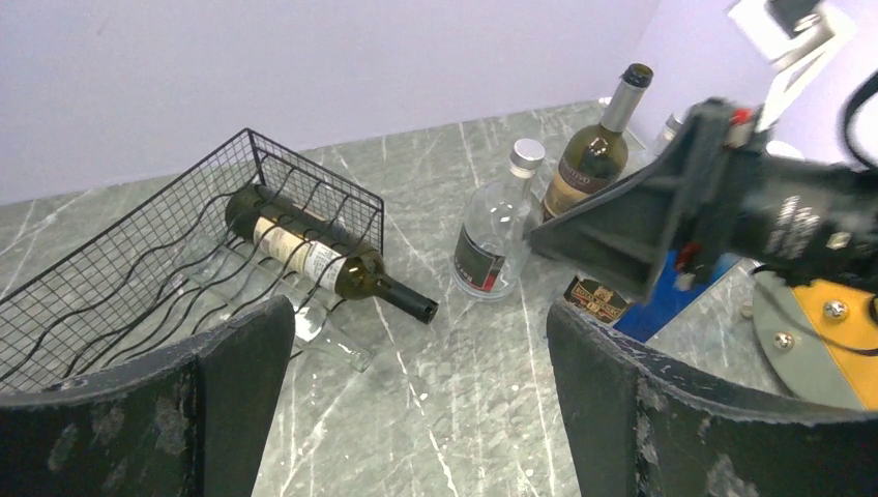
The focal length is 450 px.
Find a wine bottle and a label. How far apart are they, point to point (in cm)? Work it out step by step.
Wine bottle: at (592, 161), depth ~ 52.5 cm
Label: at (476, 263), depth ~ 54.5 cm
Difference in the image plane ~ 18.1 cm
Depth difference = 54.5 - 52.5 = 2.0 cm
Total distance = sqrt(difference in the image plane**2 + depth difference**2) = sqrt(18.1**2 + 2.0**2) = 18.2 cm
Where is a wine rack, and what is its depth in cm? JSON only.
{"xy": [114, 302], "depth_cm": 53.8}
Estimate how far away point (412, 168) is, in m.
0.747
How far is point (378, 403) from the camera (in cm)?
51.1
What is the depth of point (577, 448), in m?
0.117
